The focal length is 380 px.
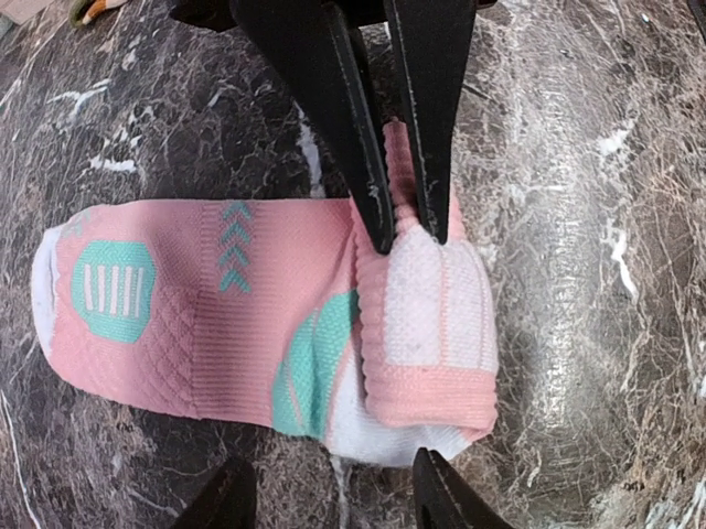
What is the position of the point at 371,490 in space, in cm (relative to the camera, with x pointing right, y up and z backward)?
(1.0, -8.5, -12.6)

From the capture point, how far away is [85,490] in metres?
0.154

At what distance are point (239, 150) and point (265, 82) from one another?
3.5 cm

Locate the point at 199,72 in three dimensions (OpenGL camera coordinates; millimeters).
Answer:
(-74, 99, -167)

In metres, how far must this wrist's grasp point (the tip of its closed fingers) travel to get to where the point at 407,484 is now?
0.046

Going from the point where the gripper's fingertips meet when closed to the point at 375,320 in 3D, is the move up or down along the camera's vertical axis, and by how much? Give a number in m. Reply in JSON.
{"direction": "up", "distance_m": 0.039}

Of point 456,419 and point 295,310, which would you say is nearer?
point 456,419

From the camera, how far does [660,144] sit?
0.382 feet

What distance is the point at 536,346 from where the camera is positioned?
0.396 ft

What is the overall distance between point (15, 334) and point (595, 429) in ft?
1.030

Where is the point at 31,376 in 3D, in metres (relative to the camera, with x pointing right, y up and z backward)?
(-0.193, -0.068, -0.171)

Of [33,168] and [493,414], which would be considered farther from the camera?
[33,168]

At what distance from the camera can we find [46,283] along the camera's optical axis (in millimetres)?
153

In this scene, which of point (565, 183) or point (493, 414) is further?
point (565, 183)

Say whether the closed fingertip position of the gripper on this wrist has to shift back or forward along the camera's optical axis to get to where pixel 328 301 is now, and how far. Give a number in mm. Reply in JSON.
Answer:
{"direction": "forward", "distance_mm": 33}

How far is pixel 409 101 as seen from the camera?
0.262 feet

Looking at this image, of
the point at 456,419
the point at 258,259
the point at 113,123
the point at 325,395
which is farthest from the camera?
the point at 113,123

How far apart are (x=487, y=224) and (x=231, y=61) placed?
0.466ft

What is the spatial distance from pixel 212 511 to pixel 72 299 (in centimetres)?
14.1

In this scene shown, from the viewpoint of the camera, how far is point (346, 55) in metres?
0.075

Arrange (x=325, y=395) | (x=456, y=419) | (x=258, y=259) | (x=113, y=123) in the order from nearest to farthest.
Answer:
1. (x=456, y=419)
2. (x=325, y=395)
3. (x=258, y=259)
4. (x=113, y=123)

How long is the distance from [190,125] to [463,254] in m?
0.138

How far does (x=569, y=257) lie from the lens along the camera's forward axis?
122mm

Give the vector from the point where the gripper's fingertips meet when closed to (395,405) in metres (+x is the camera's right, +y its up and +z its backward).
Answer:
(0.011, 0.017, -0.004)

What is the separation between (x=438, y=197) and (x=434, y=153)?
13 millimetres

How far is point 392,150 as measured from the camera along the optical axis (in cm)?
10.9

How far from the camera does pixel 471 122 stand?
0.135 m
